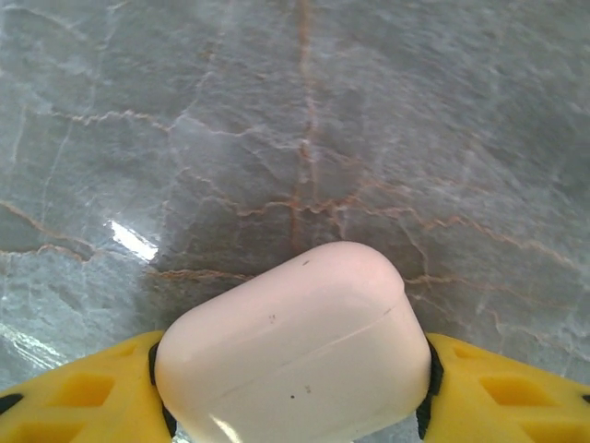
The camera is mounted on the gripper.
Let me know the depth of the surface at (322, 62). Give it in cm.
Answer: The depth is 7.9 cm.
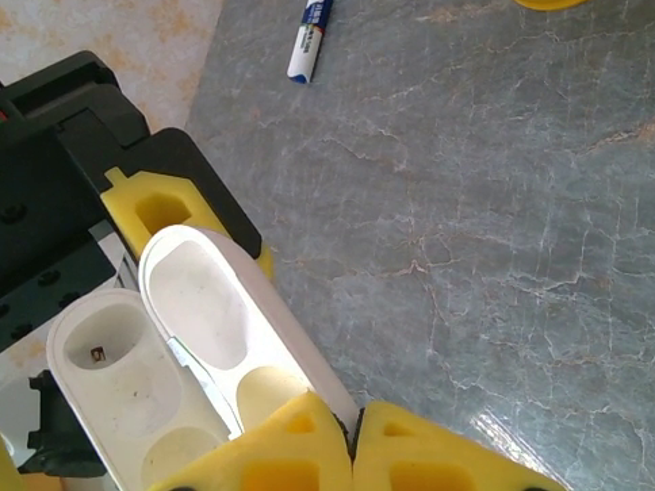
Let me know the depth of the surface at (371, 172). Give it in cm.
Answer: The depth is 37.0 cm.
